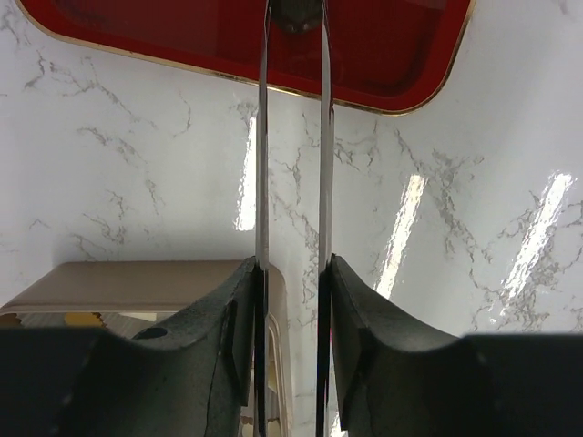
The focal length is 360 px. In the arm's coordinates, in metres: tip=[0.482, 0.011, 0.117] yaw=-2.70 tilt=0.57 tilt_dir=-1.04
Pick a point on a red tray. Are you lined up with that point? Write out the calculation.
Red tray: at (393, 45)
Going straight down, the gripper lands at: (302, 201)
Offset right in the picture: about 0.053 m
Offset up in the picture: about 0.096 m
Picture right, in the arm's axes = (cos(yaw), sin(yaw)) = (cos(-2.70), sin(-2.70)) = (-0.904, -0.427)
Picture up, in the arm's axes = (-sin(yaw), cos(yaw)) = (0.427, -0.904)
Move = offset right * picture right + offset up * picture up = 0.053 * (-0.904, -0.427) + 0.096 * (0.427, -0.904) = (-0.007, -0.109) m
New position = tip + move = (0.482, 0.011) + (-0.007, -0.109) = (0.475, -0.098) m
Distance to move = sqrt((-0.007)^2 + (-0.109)^2) = 0.109 m
Lined up (within 0.02 m)? 0.109 >= 0.02, so no
